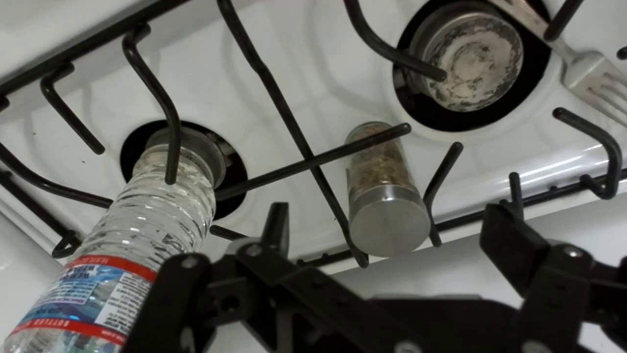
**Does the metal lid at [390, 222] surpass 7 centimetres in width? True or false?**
False

